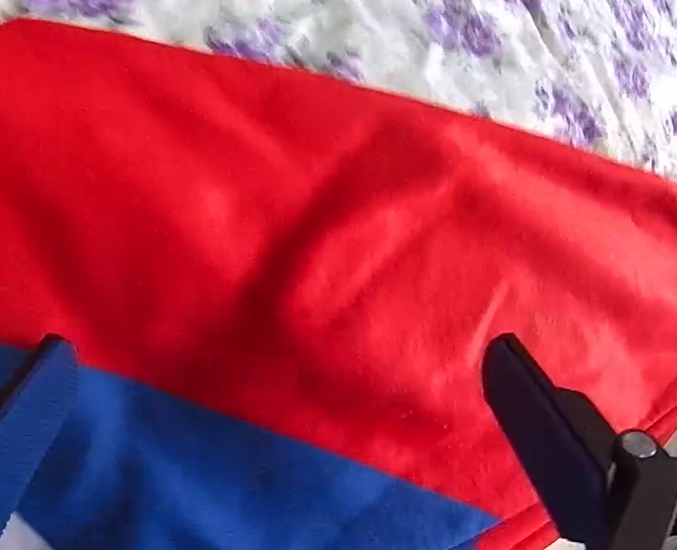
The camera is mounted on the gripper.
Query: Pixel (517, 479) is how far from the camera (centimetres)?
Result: Estimated at 15.7 cm.
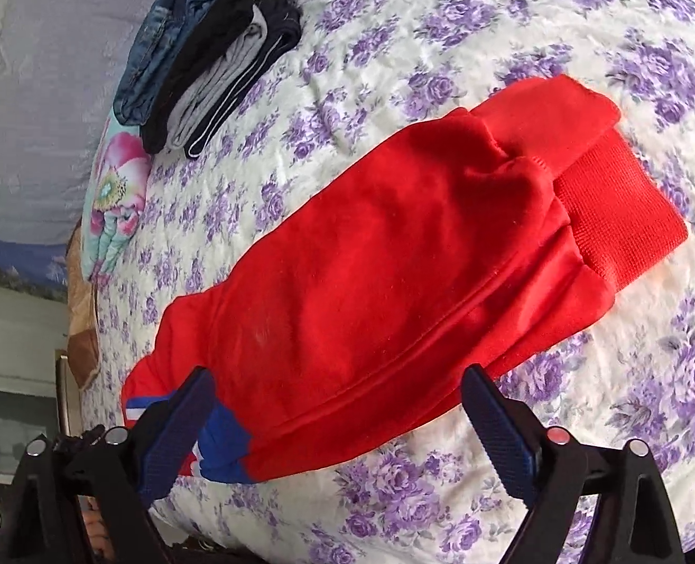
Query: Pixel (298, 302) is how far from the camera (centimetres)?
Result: Estimated at 20.8 cm.
